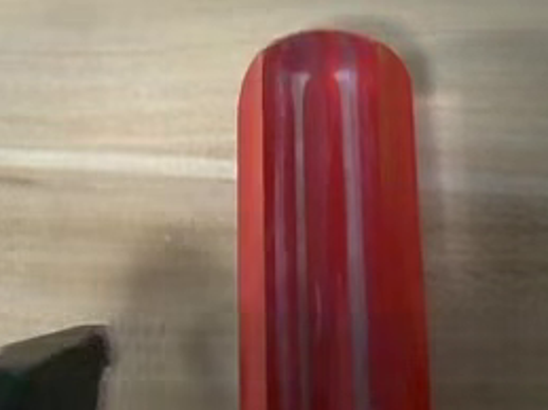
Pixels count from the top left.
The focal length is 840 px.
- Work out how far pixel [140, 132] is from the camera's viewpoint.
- 128 mm or so.
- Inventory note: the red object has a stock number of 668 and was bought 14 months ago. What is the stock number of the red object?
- 668
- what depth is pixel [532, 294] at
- I'd say 110 mm.
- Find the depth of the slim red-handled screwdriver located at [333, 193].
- Approximately 108 mm.
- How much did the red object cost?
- I can't tell its price from the photo.
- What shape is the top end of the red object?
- Rounded, like a dome
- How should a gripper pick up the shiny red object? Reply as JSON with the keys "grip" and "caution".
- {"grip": "close the jaws on its two long sides", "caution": "hold it firmly, as the glossy surface may slip"}
